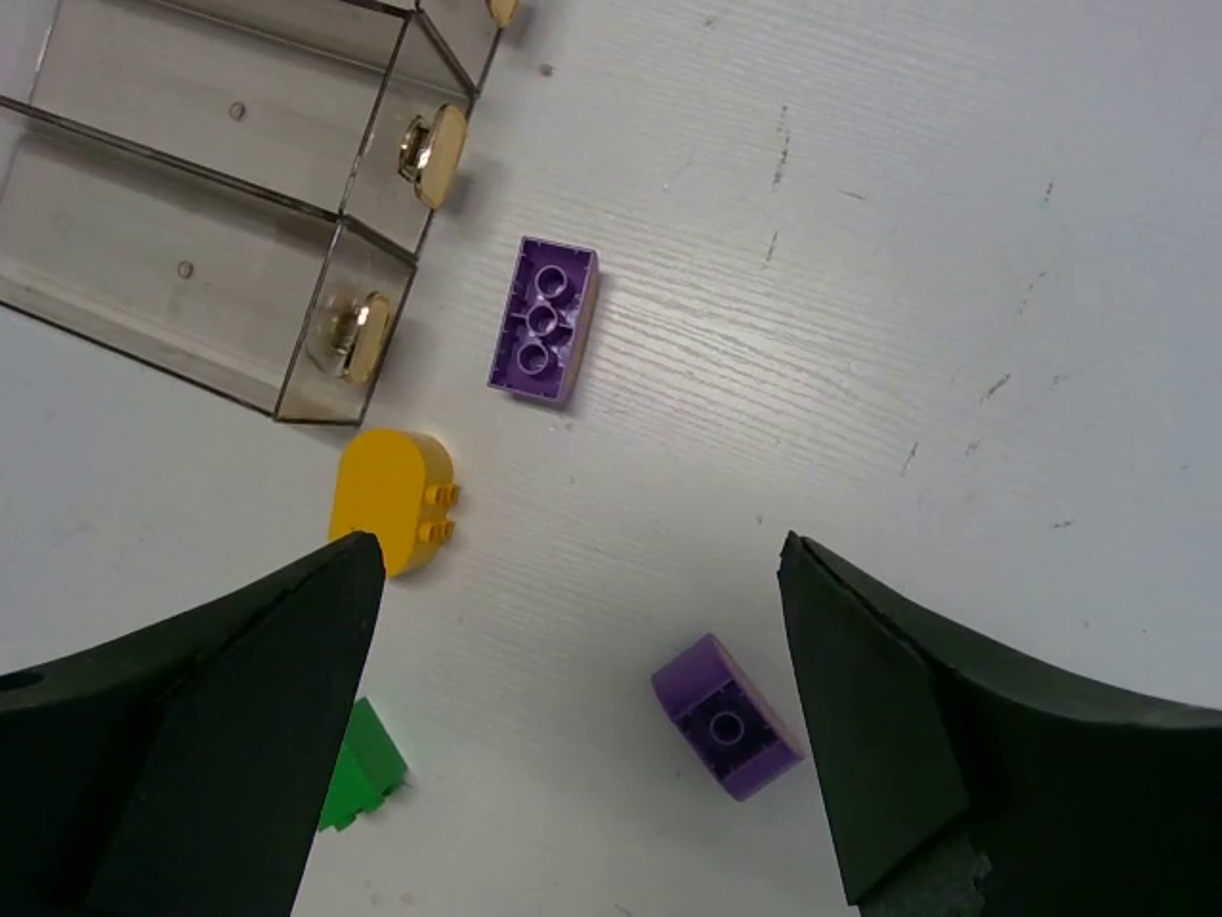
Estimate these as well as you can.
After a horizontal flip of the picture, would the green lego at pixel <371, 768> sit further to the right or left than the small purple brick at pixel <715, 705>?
Right.
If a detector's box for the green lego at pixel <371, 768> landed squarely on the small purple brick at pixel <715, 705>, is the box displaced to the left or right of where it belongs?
Right.
